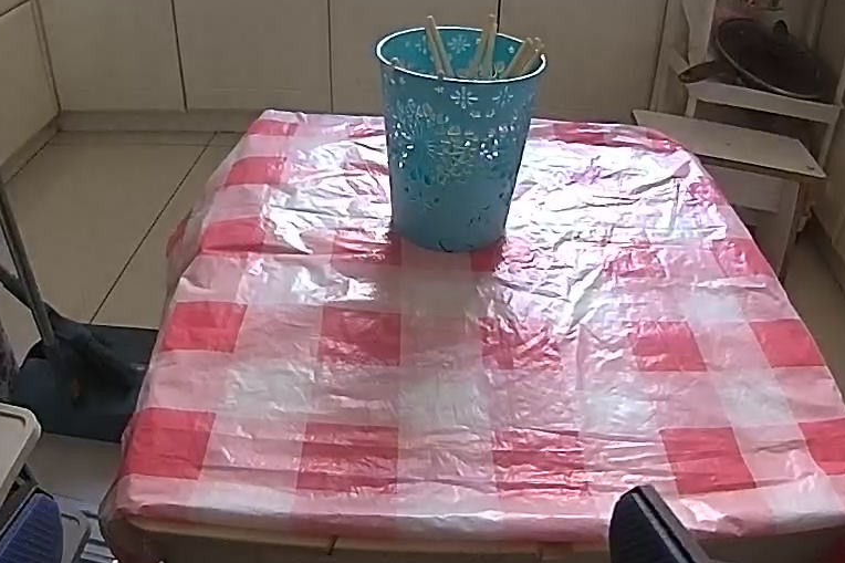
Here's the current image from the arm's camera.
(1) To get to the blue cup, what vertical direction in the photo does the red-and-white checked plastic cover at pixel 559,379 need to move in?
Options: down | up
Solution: up
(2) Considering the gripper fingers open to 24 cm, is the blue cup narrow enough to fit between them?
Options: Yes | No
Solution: Yes
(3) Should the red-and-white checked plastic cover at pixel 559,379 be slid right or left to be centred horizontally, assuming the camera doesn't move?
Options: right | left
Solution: left
